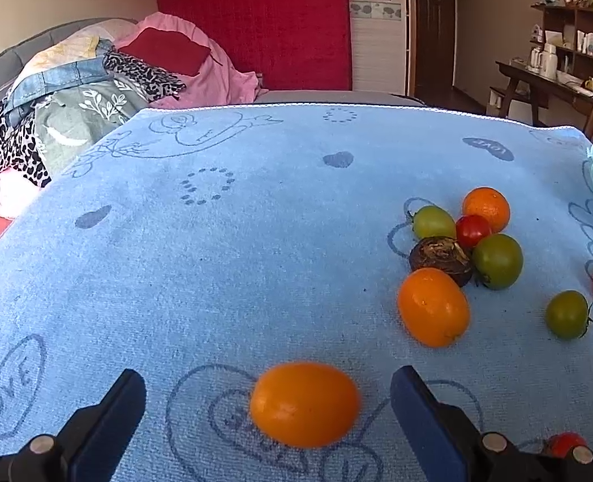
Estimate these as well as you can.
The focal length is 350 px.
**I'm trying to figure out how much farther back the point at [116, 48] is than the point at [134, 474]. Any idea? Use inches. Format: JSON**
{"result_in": 50.2}

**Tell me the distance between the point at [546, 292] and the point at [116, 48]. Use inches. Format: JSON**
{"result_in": 74.2}

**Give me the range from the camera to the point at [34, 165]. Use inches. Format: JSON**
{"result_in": 31.1}

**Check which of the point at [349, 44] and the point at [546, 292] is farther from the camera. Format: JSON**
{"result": "point at [349, 44]"}

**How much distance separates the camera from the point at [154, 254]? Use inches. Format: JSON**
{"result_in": 8.8}

